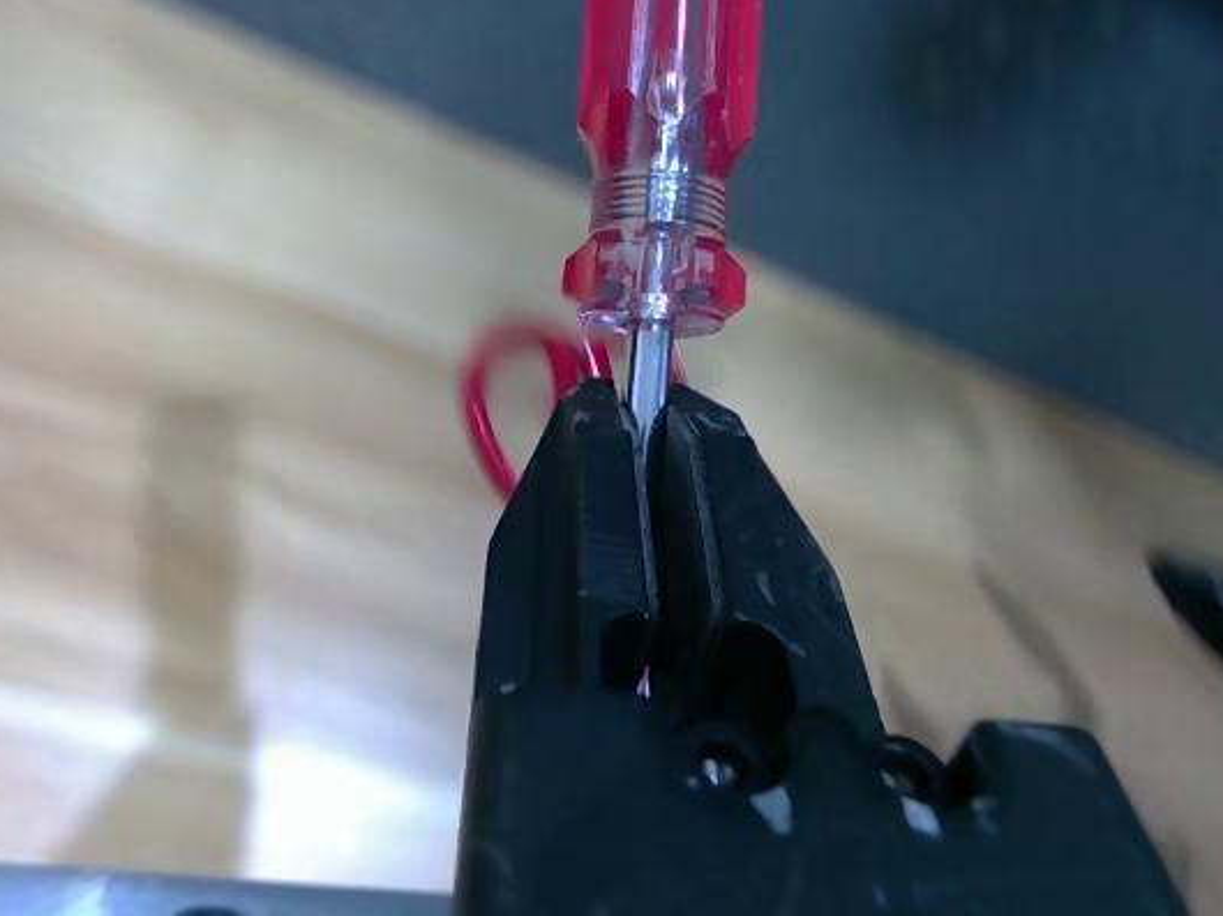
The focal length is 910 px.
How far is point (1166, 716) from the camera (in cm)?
33.5
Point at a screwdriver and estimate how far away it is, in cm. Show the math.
Position in the image: (665, 155)
Edge pixels: (580, 105), (755, 115)
Size in the image = sqrt((755 - 580)**2 + (115 - 105)**2) = 175 px
Actual size ~ 2.3 cm
Depth = focal length * actual size / size in the image = 910 * 2.3 / 175 = 12.0 cm
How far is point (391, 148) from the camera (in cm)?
35.0
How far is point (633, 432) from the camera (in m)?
0.11
